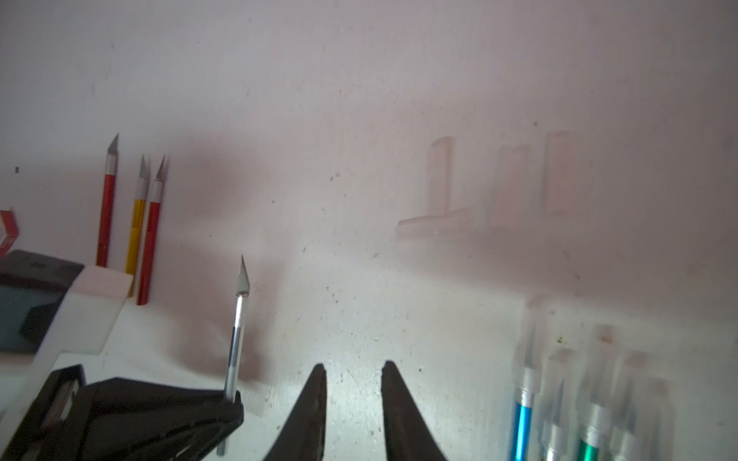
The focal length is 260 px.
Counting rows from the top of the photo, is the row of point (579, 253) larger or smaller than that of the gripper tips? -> The row number is smaller for point (579, 253).
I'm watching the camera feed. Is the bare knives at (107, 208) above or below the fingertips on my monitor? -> The bare knives at (107, 208) appears above the fingertips in the photo.
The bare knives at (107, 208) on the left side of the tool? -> Yep.
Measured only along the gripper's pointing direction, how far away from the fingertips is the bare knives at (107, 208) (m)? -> The bare knives at (107, 208): 0.190 m.
